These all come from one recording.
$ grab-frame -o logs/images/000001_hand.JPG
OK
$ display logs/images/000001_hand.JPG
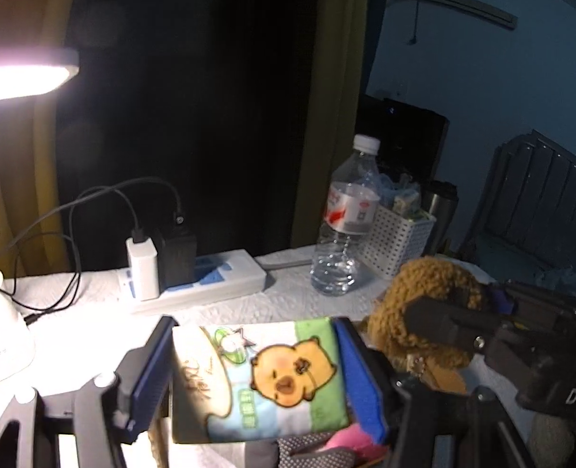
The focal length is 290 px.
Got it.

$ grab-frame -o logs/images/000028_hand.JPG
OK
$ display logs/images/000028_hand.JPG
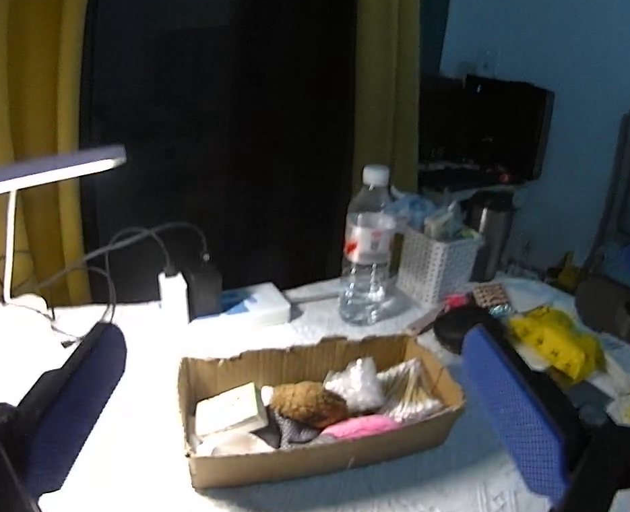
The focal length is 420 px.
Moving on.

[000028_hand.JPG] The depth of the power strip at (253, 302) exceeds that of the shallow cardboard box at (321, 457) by 255 millimeters.
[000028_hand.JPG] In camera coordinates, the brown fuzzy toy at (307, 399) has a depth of 350 millimeters.
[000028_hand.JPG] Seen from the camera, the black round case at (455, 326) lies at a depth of 537 millimeters.
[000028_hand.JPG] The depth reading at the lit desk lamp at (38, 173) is 244 millimeters.
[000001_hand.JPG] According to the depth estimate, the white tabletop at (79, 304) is 277 millimeters from the camera.
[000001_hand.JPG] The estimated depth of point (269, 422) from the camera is 87 millimeters.
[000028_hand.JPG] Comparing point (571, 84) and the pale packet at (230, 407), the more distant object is point (571, 84).
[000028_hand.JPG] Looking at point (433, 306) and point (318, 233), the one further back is point (318, 233).
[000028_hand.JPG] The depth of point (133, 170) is 830 millimeters.
